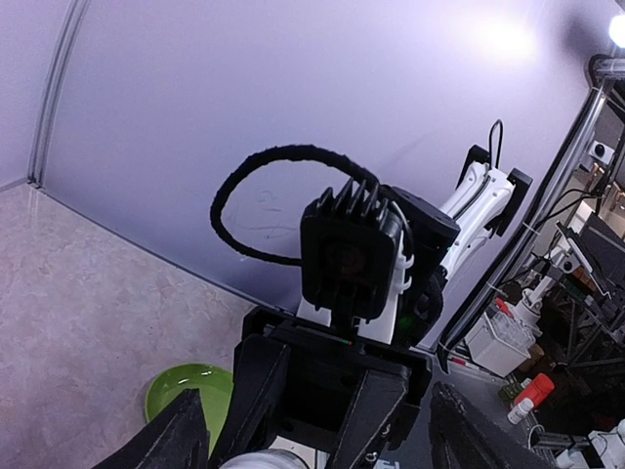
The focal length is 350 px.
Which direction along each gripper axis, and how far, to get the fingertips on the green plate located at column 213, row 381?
left: 13.0 cm, then down: 26.4 cm, then forward: 22.2 cm
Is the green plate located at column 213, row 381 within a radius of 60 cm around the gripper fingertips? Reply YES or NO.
YES
